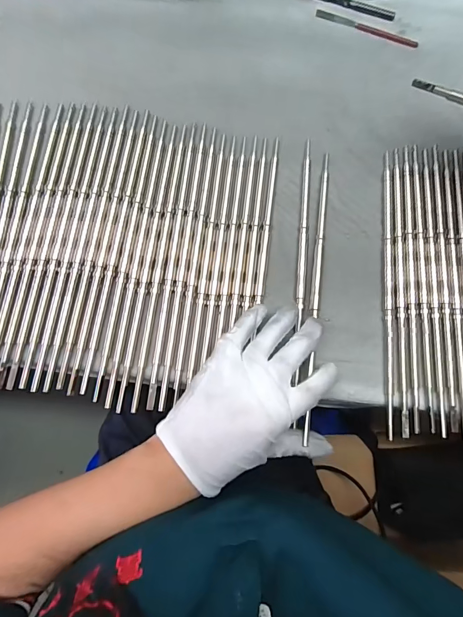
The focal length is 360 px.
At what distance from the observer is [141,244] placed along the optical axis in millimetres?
328

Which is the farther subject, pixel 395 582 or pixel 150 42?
pixel 150 42

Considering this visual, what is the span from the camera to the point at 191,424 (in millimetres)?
263

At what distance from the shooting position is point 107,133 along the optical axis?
0.341m

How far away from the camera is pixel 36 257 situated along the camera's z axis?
1.061 ft

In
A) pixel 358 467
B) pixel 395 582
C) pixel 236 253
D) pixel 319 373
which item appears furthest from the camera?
pixel 358 467

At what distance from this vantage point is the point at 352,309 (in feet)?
1.096

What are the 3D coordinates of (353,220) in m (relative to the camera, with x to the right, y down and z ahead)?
(0.116, -0.084, 0.344)

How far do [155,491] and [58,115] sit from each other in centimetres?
33.9

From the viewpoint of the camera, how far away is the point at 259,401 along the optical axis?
10.39 inches

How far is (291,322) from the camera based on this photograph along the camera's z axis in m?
0.305

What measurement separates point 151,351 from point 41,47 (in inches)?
12.31

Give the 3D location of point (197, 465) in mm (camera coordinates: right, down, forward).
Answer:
(-23, 108, 253)

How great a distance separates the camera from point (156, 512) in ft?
0.837

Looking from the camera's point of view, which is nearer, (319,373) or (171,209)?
(319,373)

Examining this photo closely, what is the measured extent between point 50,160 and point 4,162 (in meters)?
0.041

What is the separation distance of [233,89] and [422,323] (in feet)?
0.935

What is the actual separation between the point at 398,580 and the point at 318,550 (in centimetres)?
4.9

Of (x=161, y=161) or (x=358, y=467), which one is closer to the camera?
(x=161, y=161)

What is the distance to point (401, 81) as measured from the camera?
35.7cm

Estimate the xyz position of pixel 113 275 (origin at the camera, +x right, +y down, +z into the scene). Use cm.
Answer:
(-10.4, -2.9, 32.4)

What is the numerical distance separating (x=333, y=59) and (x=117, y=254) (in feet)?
0.941

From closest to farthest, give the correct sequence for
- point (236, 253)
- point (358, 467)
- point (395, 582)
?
point (395, 582) < point (236, 253) < point (358, 467)
